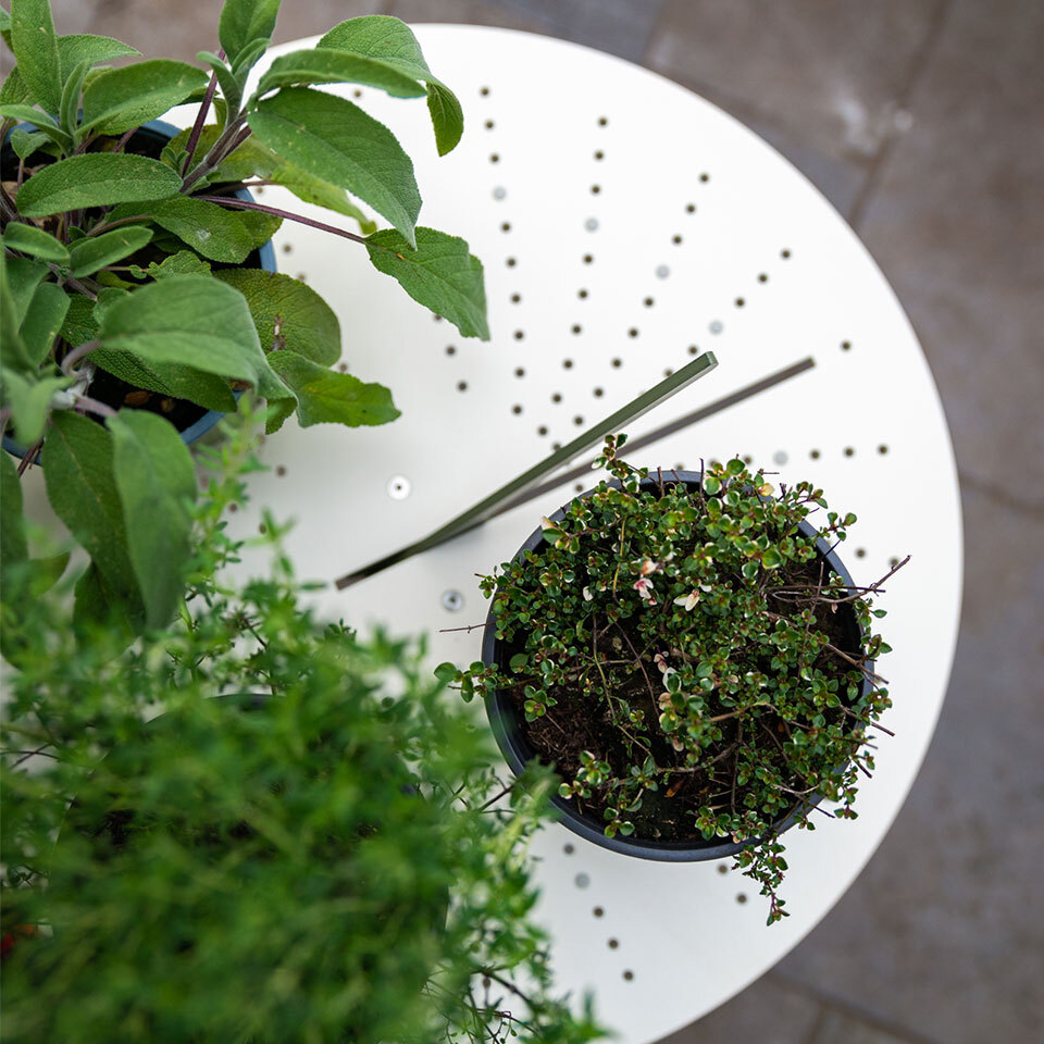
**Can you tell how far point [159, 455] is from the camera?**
42.1cm.

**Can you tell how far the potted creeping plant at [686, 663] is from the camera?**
50.0cm.

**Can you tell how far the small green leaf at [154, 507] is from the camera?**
41.5cm.

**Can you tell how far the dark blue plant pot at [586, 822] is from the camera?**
51.4cm.

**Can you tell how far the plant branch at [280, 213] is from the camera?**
52.4cm.

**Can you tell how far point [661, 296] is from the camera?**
63.0cm.

